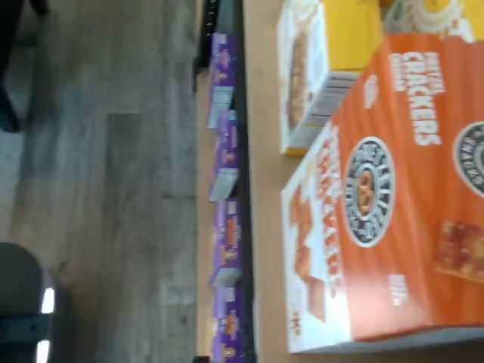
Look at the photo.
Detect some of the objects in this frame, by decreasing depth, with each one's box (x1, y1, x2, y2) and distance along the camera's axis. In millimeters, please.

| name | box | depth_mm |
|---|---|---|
| small purple box | [207, 33, 234, 129] | 998 |
| small purple box | [209, 110, 239, 202] | 940 |
| small purple box | [210, 198, 241, 287] | 852 |
| small purple box | [212, 287, 244, 363] | 794 |
| yellow snack box | [278, 0, 383, 156] | 327 |
| orange pretzel crackers box | [283, 34, 484, 352] | 208 |

